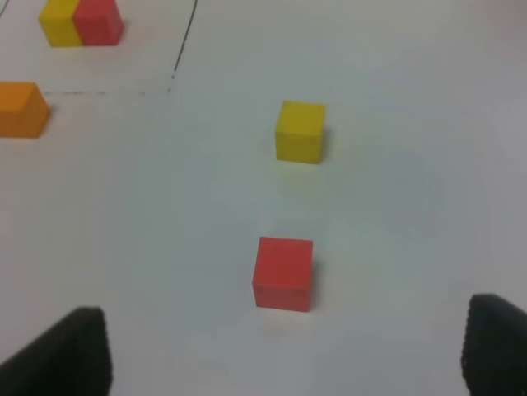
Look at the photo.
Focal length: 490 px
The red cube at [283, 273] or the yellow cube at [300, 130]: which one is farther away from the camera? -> the yellow cube
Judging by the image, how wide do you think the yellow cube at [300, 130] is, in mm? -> 42 mm
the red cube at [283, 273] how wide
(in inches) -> 1.6 in
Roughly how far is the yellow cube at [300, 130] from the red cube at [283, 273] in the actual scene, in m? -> 0.143 m
